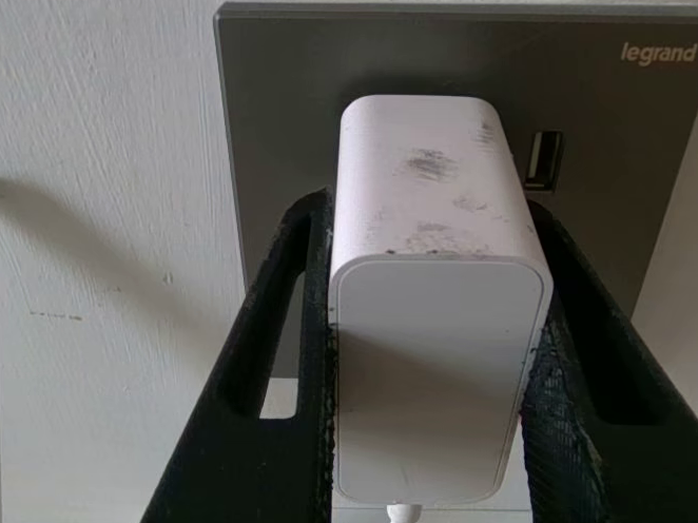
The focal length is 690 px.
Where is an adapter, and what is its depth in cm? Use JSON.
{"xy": [438, 277], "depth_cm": 9.4}
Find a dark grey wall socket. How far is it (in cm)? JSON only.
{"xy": [465, 61], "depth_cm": 12.2}
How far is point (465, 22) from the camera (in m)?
0.12
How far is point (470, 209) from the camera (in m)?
0.10
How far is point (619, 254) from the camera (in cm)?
14.6
